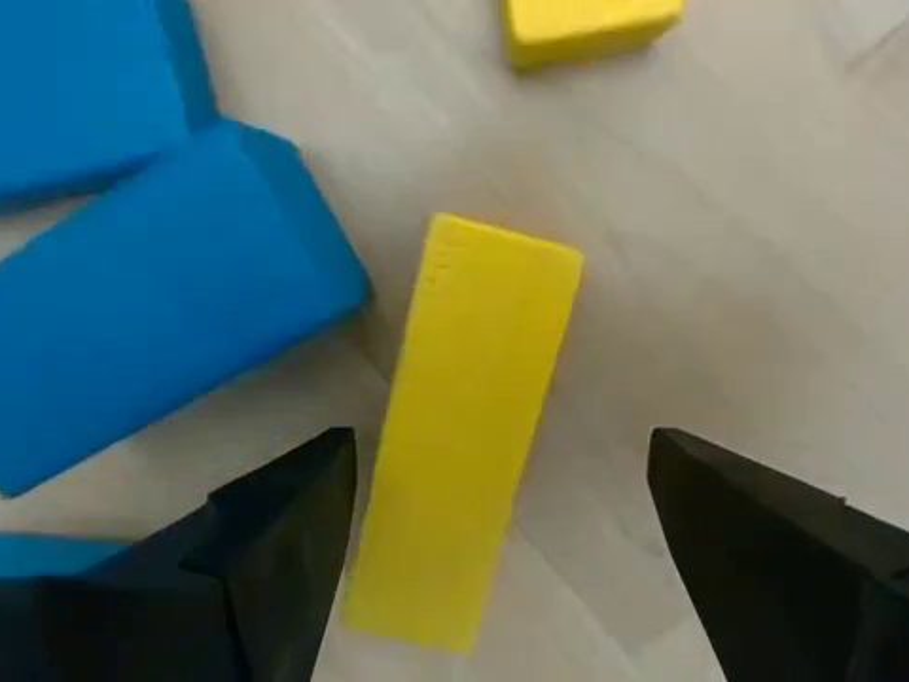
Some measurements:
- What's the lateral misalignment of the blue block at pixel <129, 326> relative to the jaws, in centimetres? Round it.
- 6 cm left
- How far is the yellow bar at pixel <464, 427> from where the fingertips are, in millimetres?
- approx. 12 mm
